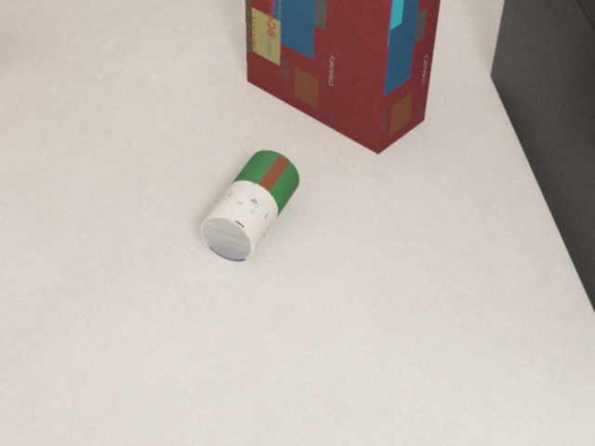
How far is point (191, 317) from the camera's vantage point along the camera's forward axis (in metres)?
0.399

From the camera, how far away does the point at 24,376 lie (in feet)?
1.232

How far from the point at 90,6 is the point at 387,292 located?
0.933 feet

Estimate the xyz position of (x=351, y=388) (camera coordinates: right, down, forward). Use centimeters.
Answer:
(2.1, 6.5, 37.4)

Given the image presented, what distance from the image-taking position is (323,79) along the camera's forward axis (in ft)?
1.566

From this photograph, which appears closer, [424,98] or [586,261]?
[586,261]

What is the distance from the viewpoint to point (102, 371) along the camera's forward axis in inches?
14.89

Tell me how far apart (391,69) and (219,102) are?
0.106 metres

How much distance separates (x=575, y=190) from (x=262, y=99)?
0.582 ft

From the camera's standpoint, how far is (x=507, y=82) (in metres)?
0.501

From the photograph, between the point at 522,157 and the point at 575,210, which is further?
the point at 522,157

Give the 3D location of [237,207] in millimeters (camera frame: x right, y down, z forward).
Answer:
(-26, -7, 411)

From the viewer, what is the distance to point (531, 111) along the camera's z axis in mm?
466

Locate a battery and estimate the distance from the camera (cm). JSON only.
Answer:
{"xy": [250, 205], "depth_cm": 41.4}

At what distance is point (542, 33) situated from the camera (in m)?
0.445

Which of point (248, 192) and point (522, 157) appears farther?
point (522, 157)

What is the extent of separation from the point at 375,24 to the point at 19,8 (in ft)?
0.821

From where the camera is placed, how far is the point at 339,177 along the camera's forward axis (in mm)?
466
